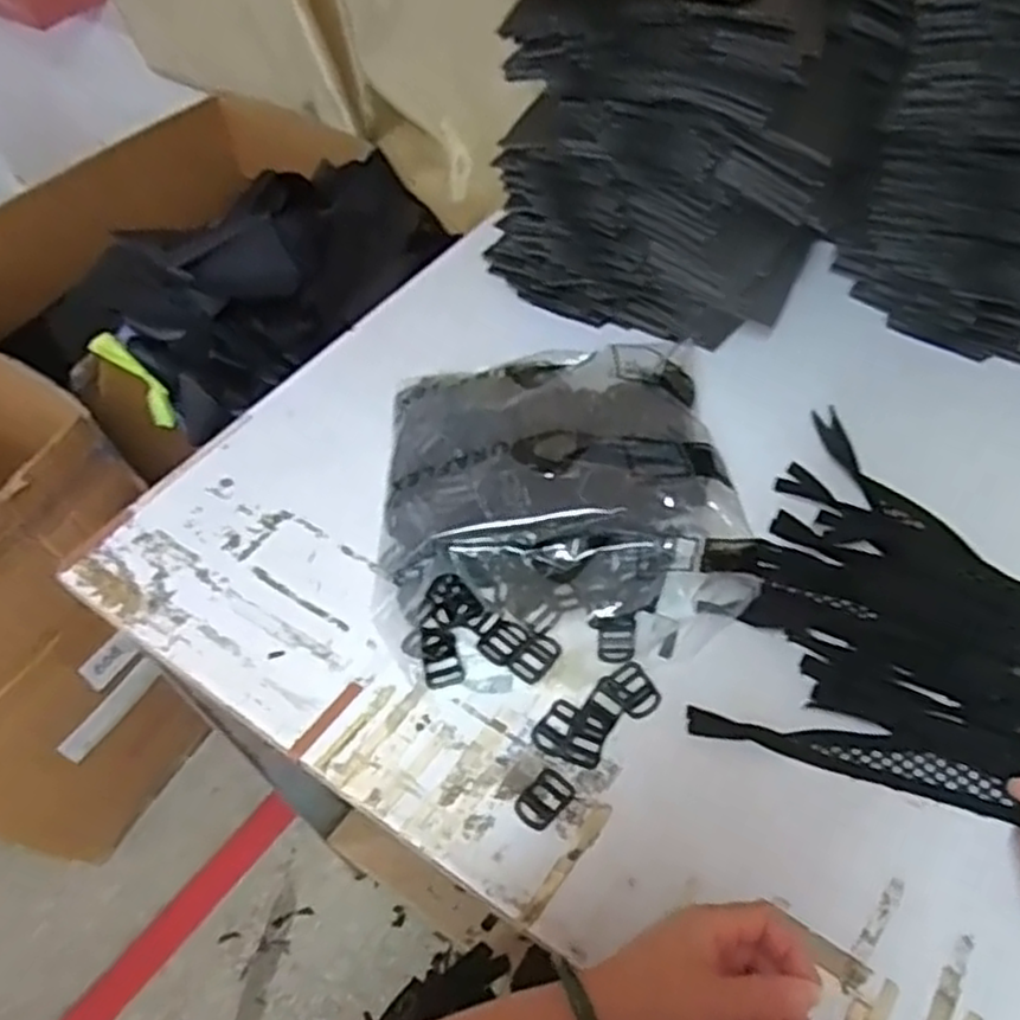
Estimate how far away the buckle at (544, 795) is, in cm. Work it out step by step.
Opposite edges: (521, 821), (565, 778)
Actual size ≈ 3.9 cm
Apparent size = √((565 - 521)² + (821 - 778)²) = 62 px
Focal length ≈ 850 px
Distance from the camera = focal length · actual size / apparent size = 850 · 3.9 / 62 = 53.5 cm
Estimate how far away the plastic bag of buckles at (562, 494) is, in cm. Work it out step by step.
Opposite edges: (382, 523), (747, 523)
Actual size ≈ 27.2 cm
Apparent size = 747 - 382 = 365 px
Distance from the camera = focal length · actual size / apparent size = 850 · 27.2 / 365 = 63.3 cm
